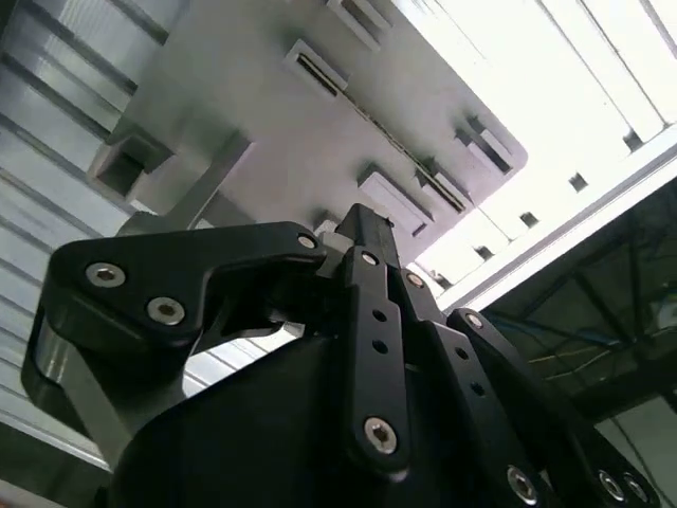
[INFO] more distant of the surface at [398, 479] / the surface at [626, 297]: The surface at [626, 297]
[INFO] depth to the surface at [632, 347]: 136.8 centimetres
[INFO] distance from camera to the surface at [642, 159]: 27.7 centimetres
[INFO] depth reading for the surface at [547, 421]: 9.5 centimetres
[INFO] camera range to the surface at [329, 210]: 29.7 centimetres
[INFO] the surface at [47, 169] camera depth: 29.7 centimetres
